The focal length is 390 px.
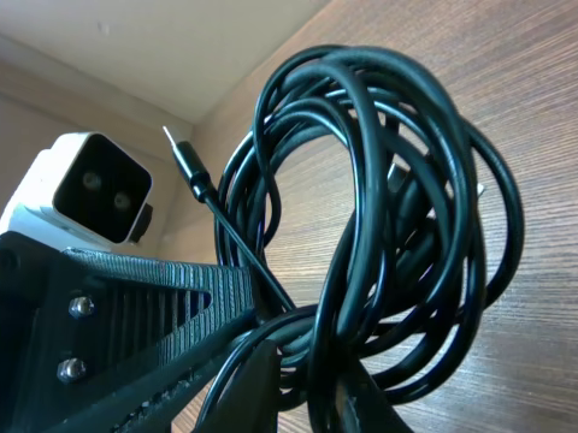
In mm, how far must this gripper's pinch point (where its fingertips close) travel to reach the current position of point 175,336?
48

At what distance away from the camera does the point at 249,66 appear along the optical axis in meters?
0.686

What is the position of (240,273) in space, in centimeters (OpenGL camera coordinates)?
(-1.6, -1.9, -12.8)

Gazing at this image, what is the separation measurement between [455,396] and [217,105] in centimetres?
72.2

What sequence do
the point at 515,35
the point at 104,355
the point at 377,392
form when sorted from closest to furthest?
1. the point at 377,392
2. the point at 104,355
3. the point at 515,35

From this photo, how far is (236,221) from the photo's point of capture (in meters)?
0.137

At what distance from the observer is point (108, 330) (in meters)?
0.129

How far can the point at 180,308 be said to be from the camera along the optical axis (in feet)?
0.420

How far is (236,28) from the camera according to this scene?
612 millimetres

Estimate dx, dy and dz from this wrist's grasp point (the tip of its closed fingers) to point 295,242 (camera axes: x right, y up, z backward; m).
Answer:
(0.004, 0.008, -0.312)

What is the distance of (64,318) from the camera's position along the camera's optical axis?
0.131m

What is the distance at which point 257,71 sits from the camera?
2.198 feet

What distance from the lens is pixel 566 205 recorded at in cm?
20.0

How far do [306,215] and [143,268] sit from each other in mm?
278

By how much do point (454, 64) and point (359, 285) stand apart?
27.5 centimetres

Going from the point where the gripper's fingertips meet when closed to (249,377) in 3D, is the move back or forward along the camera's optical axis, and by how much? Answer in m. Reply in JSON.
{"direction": "back", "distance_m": 0.023}

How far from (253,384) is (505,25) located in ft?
0.999

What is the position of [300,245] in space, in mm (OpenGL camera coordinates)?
(12, -30, -397)

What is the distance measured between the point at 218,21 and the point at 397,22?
0.331 m

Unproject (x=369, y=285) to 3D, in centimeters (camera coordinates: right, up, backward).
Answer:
(1.8, -1.5, -8.6)

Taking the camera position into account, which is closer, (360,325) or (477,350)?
(360,325)

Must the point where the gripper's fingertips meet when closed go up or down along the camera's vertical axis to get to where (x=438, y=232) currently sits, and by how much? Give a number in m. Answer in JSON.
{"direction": "up", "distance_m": 0.031}

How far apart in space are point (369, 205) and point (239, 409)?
0.048 m

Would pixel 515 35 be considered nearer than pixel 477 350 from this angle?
No

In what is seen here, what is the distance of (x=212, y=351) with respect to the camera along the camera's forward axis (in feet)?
0.405

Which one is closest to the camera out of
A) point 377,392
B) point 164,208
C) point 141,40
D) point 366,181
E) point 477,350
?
point 377,392

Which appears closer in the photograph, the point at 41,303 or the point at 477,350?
the point at 41,303
